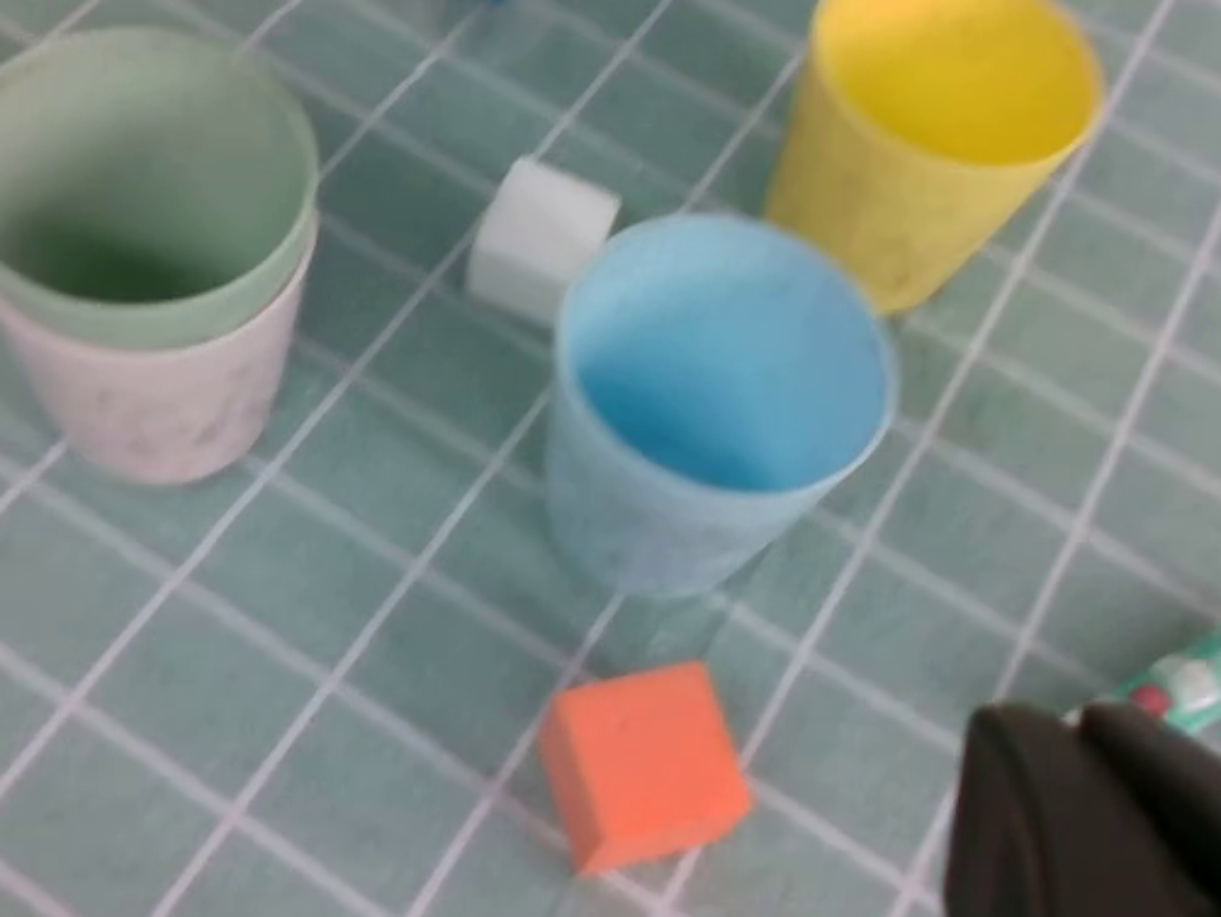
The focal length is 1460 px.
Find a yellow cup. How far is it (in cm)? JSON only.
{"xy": [949, 81], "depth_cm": 44.6}
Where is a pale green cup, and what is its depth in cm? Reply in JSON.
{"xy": [132, 169], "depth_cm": 36.3}
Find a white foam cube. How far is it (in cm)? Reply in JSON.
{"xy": [548, 222], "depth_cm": 43.3}
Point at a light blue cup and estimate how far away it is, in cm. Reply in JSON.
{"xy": [726, 373], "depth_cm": 40.4}
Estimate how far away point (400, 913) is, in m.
0.369
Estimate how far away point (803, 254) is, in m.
0.371
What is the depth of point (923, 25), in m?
0.438
